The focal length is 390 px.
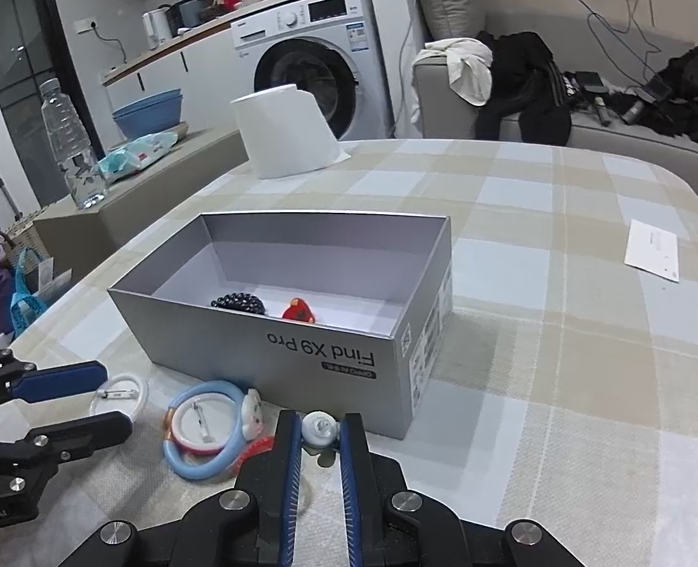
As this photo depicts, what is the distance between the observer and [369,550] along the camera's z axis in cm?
6.1

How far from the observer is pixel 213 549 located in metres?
0.055

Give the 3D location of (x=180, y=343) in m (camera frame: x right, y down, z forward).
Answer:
(-0.094, 0.032, 0.202)

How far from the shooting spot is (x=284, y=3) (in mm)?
1244

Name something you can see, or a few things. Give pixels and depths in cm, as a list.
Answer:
- grey box [310, 365]: 16.1 cm
- paper roll [285, 133]: 49.3 cm
- checked table [596, 365]: 18.1 cm

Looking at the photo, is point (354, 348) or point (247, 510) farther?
point (354, 348)

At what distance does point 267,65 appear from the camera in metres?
1.368

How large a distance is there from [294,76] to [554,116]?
98.3cm

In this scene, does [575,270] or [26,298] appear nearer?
[575,270]

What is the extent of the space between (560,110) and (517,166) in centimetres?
79.8

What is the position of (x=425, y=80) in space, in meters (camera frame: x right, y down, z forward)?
(0.234, -0.615, 1.051)

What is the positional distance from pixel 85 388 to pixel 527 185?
16.81 inches

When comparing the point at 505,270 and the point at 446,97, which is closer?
the point at 505,270

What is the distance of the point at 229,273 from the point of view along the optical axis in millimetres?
301

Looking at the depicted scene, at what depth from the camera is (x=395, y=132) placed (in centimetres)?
142.8

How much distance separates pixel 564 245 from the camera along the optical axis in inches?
10.98

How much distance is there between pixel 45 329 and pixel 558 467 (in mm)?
440

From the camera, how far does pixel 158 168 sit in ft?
1.841
